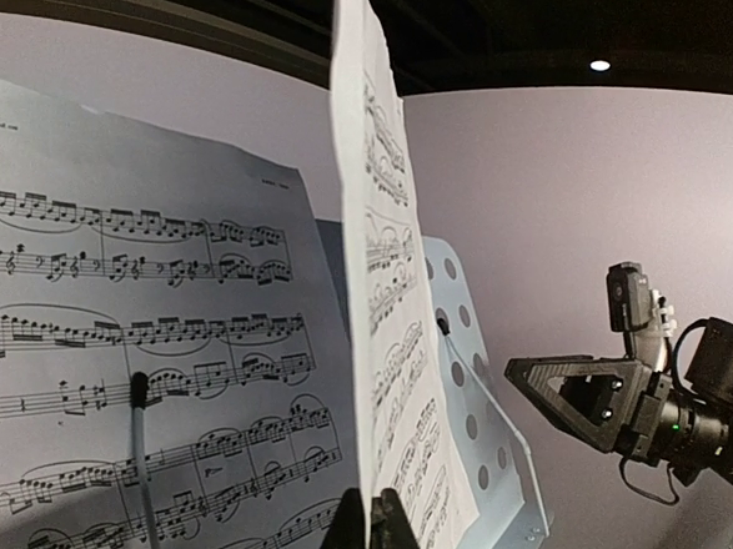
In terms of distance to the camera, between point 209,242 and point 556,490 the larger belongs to point 556,490.
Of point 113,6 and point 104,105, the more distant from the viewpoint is point 113,6.
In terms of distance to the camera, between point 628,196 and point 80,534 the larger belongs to point 628,196.
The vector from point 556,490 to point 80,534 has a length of 80 centimetres.
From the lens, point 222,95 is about 53 centimetres away.
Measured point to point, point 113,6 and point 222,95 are 155 centimetres apart.
